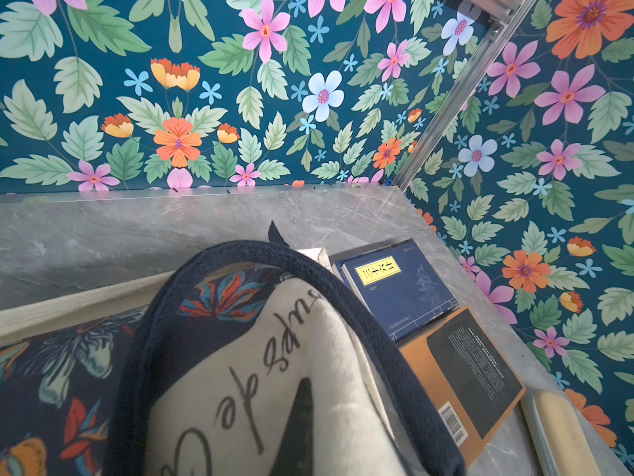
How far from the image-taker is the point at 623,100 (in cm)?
41.7

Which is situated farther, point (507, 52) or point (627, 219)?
point (507, 52)

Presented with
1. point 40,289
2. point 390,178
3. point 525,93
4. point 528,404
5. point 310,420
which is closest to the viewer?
point 310,420

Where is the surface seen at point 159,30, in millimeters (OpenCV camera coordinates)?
(-195, -241, 334)

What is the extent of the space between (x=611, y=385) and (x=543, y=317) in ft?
0.44

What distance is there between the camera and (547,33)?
481 mm

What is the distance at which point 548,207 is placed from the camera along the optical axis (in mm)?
514

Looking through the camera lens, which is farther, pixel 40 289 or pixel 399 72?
pixel 399 72

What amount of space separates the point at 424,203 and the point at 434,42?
0.36 m

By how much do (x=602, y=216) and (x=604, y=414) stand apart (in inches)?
13.53

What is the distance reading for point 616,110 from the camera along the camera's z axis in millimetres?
424

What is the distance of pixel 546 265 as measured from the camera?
529 mm

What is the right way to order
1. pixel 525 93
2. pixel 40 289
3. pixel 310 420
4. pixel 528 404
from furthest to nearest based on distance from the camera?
pixel 525 93 → pixel 528 404 → pixel 40 289 → pixel 310 420

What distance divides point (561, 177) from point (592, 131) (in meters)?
0.08

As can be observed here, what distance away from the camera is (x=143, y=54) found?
0.34 metres

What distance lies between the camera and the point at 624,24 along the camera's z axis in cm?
40.6

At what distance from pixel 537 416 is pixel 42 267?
2.330ft

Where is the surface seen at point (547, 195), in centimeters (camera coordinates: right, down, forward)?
(45.1, -7.7, 51.4)

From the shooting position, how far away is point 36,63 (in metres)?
0.31

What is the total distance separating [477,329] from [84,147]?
0.66 metres

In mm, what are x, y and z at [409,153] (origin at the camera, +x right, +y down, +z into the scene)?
(247, -211, 711)

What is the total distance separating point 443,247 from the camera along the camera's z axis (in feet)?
2.14

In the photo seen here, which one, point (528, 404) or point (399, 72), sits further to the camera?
point (399, 72)
